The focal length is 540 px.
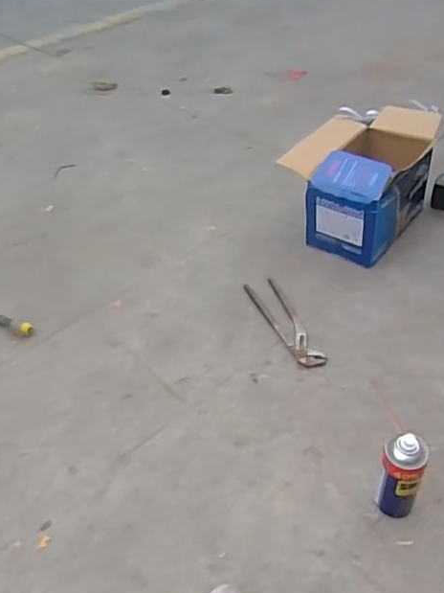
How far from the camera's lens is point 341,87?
2.247 metres

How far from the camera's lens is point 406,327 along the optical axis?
1225 millimetres

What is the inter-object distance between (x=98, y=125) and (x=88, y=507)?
1.675 meters

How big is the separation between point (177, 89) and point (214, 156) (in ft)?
2.397

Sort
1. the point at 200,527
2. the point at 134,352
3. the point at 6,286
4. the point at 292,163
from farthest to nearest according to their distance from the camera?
1. the point at 6,286
2. the point at 292,163
3. the point at 134,352
4. the point at 200,527

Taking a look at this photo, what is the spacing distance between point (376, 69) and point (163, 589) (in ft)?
7.142

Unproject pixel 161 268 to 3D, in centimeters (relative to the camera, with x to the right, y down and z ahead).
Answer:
(-16.7, -7.6, 148.1)

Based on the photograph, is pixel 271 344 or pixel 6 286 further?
pixel 6 286

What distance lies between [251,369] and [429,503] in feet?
1.408

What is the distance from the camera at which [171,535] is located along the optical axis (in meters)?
0.920

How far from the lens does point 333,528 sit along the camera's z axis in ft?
2.890

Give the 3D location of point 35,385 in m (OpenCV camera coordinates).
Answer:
(-0.406, 0.194, 1.180)

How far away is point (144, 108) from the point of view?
232.2 cm

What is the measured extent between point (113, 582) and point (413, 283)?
0.938m

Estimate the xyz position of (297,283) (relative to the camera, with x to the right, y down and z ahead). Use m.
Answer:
(0.189, -0.034, 1.353)

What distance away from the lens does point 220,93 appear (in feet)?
7.784

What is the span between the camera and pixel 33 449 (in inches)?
41.61

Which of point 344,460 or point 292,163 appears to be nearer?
point 344,460

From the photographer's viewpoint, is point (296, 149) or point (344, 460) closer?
point (344, 460)

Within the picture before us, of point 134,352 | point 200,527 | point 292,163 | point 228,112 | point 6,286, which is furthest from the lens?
point 228,112

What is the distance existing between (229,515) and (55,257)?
96.3cm

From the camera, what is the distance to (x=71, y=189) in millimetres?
1805

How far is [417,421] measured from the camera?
1017mm
